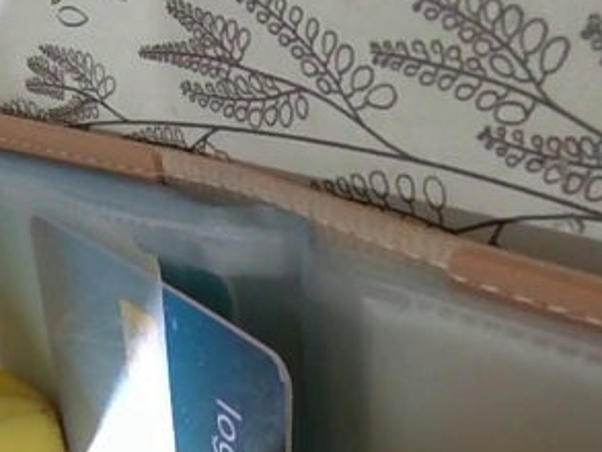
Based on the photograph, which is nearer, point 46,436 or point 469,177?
point 469,177

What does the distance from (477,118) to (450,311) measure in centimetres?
1.8

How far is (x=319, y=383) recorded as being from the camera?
0.297ft

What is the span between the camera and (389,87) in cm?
7.8

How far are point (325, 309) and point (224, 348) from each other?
0.01 m

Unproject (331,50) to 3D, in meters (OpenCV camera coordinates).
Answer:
(0.003, -0.017, 0.081)

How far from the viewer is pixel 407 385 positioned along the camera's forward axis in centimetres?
8.2

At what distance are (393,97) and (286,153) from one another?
1.5 cm

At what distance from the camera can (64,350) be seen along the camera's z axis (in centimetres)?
11.5

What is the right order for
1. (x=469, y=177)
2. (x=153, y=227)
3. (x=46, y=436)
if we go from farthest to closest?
(x=46, y=436) > (x=153, y=227) > (x=469, y=177)

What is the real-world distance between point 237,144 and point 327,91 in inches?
0.60

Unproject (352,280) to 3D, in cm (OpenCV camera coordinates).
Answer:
(0.5, 0.6, 8.4)

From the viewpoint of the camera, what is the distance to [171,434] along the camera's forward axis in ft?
0.32

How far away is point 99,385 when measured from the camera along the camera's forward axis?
0.11 m

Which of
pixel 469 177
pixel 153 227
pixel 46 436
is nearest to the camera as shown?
pixel 469 177

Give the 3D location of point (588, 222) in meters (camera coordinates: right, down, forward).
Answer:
(0.024, 0.000, 0.070)

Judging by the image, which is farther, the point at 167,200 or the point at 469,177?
the point at 167,200

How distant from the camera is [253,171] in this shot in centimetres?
9.2

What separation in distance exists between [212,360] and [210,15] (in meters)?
0.04

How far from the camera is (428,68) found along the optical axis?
0.246ft

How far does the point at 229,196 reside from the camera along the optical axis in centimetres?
9.5
